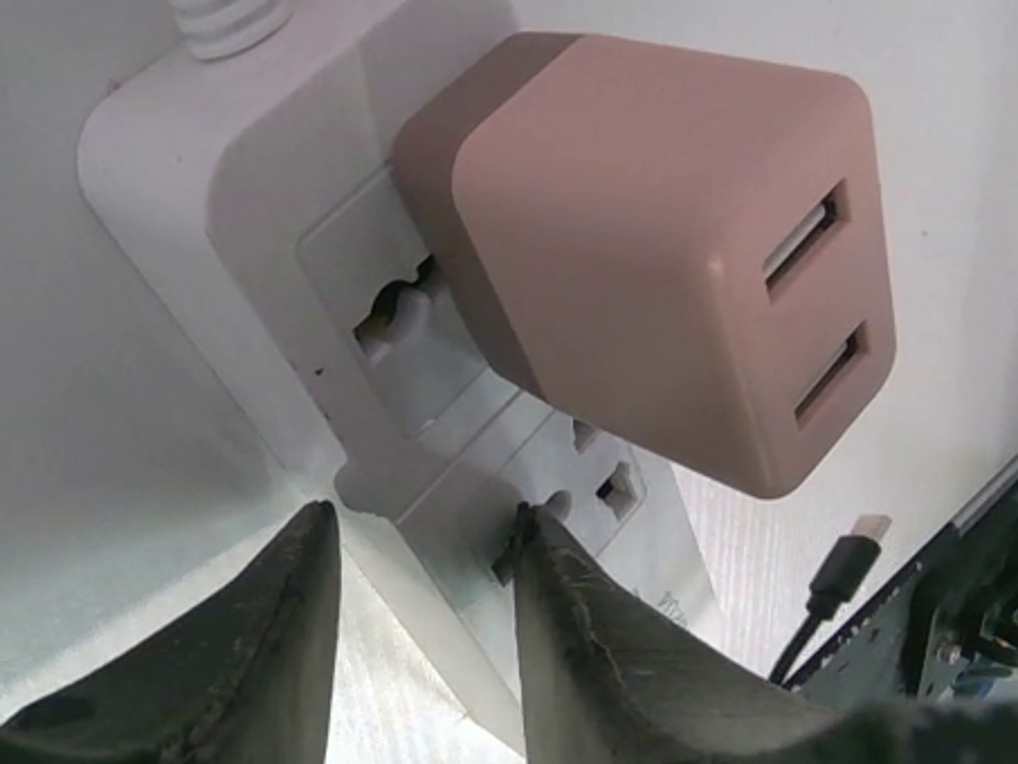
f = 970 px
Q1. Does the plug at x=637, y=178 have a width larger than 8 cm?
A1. no

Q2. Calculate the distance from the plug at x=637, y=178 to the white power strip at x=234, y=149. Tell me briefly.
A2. Looks like 3.9 cm.

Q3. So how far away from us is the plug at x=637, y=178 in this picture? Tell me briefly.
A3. I'd say 8.5 cm.

